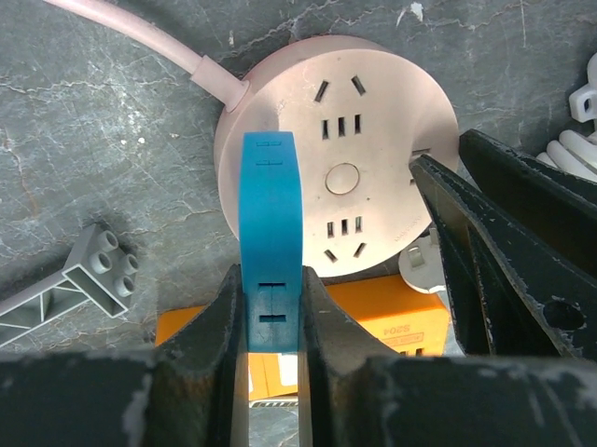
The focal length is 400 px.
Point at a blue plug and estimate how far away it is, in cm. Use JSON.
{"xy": [271, 214], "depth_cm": 10.1}
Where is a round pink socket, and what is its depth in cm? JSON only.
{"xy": [345, 121], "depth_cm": 15.0}
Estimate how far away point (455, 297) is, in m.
0.158
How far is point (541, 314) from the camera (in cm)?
10.2
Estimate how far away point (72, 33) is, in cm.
14.6
